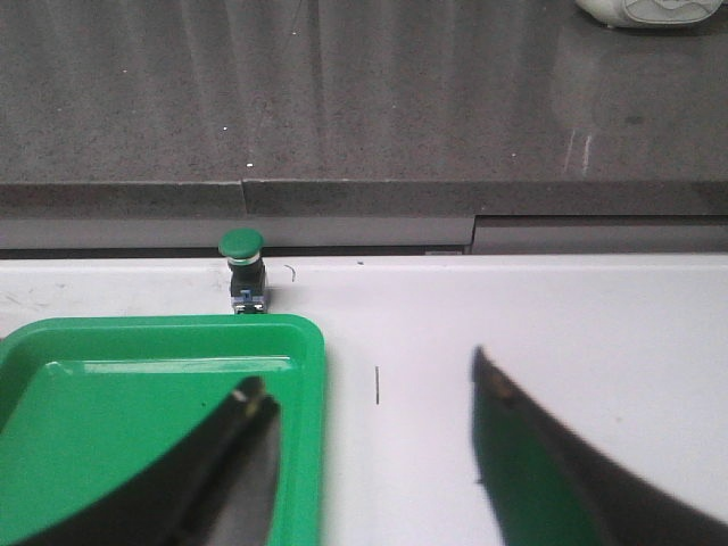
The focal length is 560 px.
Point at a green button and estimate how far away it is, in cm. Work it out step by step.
Pixel: (239, 243)
Endpoints: (220, 243), (263, 243)
Size in the image = 263 - 220 = 43 px
Physical size ≈ 3.6 cm
Depth = focal length * physical size / size in the image = 560 * 3.6 / 43 = 46.9 cm
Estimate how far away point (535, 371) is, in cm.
46.3
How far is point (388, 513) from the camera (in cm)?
37.3
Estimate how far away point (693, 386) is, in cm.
45.0
